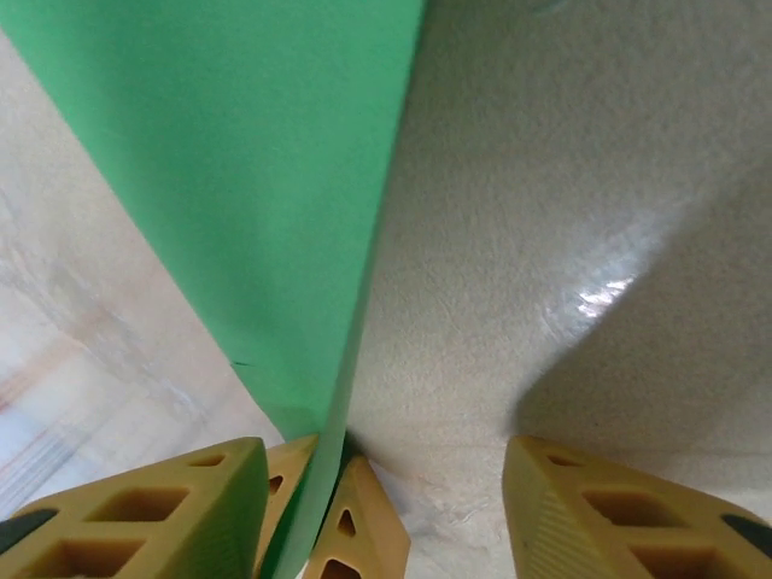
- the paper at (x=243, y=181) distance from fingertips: 0.06 meters.
